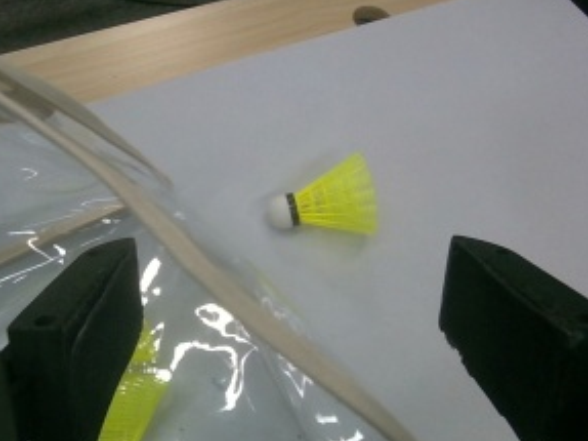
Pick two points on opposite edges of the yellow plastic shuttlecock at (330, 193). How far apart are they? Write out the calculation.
Real size: about 6.4 cm
Endpoints: (287, 193), (373, 193)
Apparent size = 373 - 287 = 86 px
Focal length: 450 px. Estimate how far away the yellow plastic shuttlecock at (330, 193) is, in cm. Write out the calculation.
Distance = focal length * real size / apparent size = 450 * 6.4 / 86 = 33.5 cm
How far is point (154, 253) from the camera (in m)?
0.333
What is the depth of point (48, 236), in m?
0.321
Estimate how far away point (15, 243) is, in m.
0.317
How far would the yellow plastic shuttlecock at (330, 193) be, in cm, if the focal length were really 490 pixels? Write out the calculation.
Distance = focal length * real size / apparent size = 490 * 6.4 / 86 = 36.5 cm
